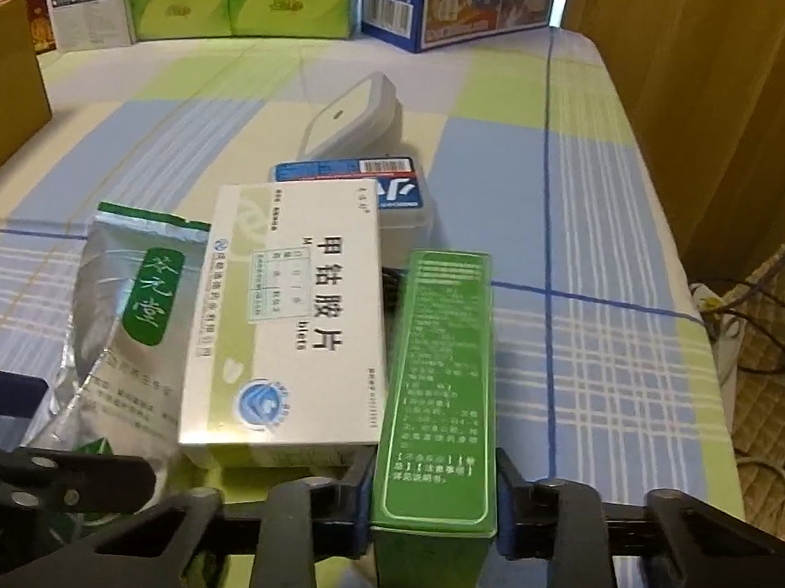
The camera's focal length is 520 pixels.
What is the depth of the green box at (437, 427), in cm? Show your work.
Actual size: about 2.7 cm
Endpoints: (382, 427), (495, 427)
Size in pixels = 495 - 382 = 113 px
Depth = focal length * actual size / size in pixels = 520 * 2.7 / 113 = 12.4 cm
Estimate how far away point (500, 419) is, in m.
0.216
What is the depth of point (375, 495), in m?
0.110
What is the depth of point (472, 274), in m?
0.162
